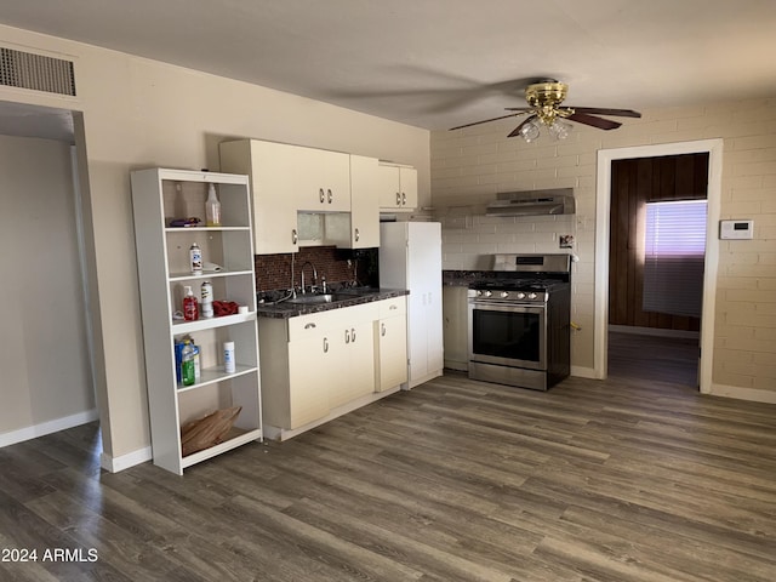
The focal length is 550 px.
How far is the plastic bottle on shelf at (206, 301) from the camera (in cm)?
351.6
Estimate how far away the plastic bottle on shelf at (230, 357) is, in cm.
367.3
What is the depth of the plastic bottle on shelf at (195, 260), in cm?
348.2
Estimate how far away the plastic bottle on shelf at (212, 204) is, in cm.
356.8
